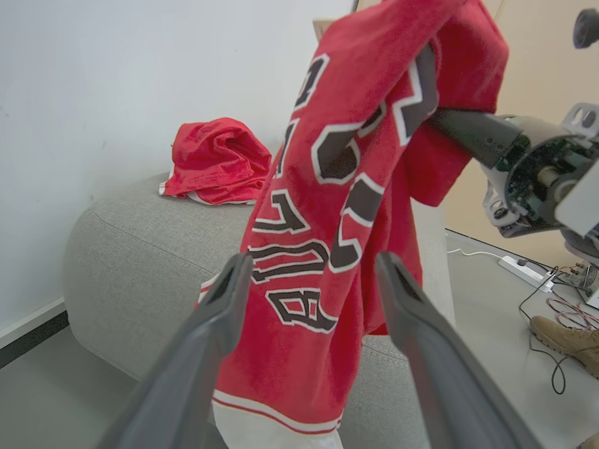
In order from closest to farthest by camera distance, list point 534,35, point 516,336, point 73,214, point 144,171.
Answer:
point 73,214, point 144,171, point 516,336, point 534,35

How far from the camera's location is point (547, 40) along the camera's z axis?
107.3 cm

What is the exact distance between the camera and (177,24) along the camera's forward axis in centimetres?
59.9

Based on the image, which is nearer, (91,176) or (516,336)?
(91,176)

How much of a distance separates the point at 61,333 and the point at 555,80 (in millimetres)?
1664

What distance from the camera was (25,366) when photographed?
0.509m

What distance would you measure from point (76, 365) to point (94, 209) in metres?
0.324

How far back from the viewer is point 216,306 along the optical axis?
8.5 cm

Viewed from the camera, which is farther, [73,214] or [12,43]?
[73,214]

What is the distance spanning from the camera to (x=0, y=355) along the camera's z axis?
1.594 feet

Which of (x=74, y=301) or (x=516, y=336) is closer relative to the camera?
(x=74, y=301)

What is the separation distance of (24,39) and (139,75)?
19.0cm

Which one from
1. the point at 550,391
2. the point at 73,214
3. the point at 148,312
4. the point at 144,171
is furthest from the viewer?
the point at 550,391

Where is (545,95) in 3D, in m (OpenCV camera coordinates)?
(0.927, -0.489, 1.120)

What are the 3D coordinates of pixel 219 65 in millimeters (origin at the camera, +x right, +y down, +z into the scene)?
(-192, -384, 751)

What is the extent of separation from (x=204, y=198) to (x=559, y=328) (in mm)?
1108

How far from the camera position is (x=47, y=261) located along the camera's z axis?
0.525 metres

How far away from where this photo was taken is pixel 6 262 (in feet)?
1.511

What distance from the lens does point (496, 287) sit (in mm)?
1184

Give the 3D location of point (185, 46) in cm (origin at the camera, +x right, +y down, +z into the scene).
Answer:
(-23.4, -36.7, 63.7)

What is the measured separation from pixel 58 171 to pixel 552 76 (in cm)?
151.1

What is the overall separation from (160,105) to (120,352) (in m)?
0.475

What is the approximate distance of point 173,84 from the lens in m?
0.647
